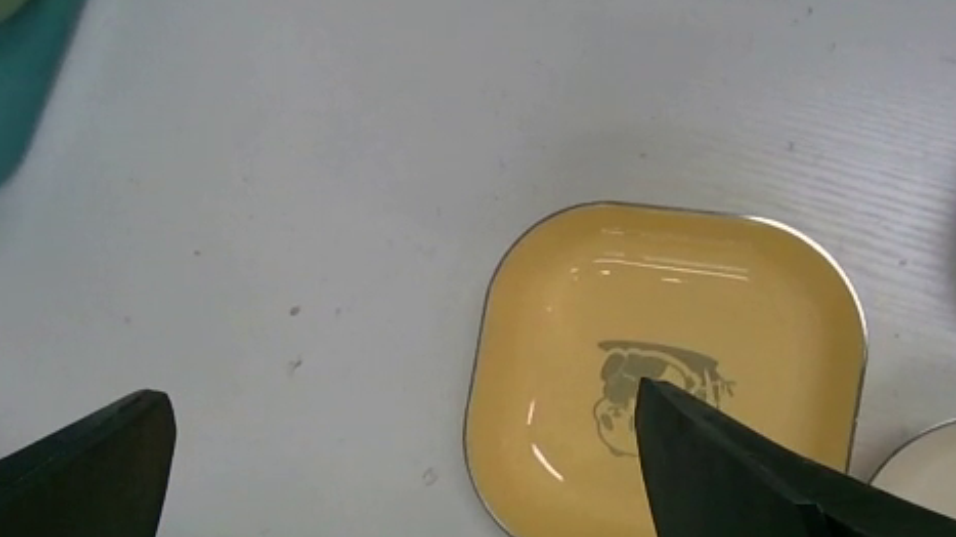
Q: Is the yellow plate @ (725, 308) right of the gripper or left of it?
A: Should be right.
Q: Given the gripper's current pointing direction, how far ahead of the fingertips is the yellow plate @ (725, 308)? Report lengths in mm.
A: Estimated 126 millimetres.
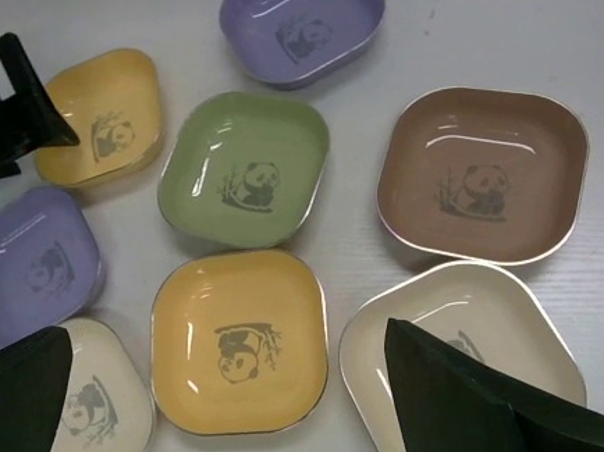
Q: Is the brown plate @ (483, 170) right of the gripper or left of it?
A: Should be right.
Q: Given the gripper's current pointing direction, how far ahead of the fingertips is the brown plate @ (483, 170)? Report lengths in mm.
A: Estimated 262 millimetres.
